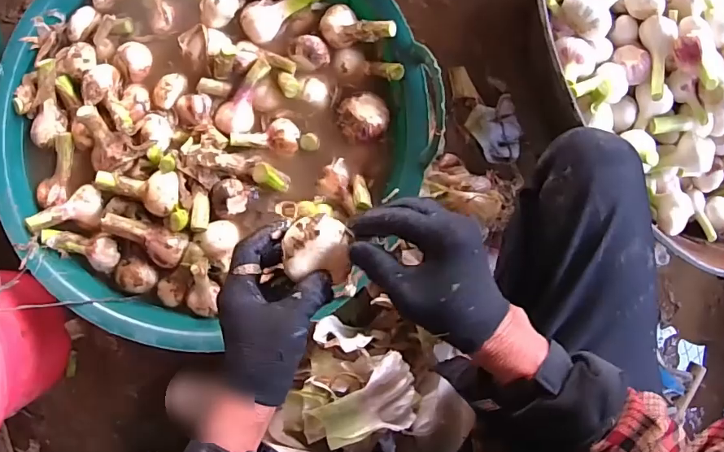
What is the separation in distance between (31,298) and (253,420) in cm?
41.1

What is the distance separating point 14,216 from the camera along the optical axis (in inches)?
20.02

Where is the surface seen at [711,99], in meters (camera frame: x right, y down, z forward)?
(0.459, -0.141, 0.514)

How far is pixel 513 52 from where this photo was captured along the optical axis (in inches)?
29.16

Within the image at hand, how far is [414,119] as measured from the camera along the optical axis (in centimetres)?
54.4

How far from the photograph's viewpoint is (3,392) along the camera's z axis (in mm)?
454

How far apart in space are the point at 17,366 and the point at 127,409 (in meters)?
0.23

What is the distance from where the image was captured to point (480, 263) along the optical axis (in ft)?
1.09

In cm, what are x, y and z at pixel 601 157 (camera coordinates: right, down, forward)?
(21.9, -5.5, 41.3)

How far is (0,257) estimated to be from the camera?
2.368 feet

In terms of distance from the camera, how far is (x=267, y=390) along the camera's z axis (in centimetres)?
33.4

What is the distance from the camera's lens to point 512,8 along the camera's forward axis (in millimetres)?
735

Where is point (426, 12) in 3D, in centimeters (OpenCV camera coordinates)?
(10.9, -33.0, 73.1)

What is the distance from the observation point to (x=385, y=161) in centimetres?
57.9
